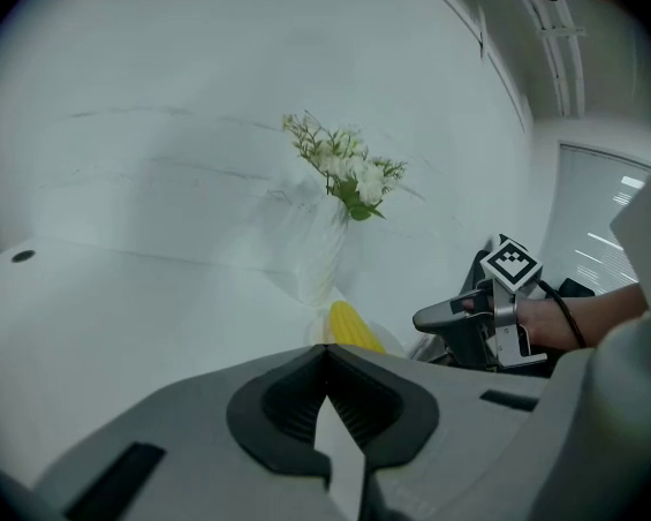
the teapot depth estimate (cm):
not in frame
the point at x=455, y=196 to the point at x=481, y=221 dist (cm):
37.1
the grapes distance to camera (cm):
not in this picture
distance from camera to the flower vase (cm):
31.1
the point at x=437, y=176 distance from the point at x=279, y=234 (cm):
58.4
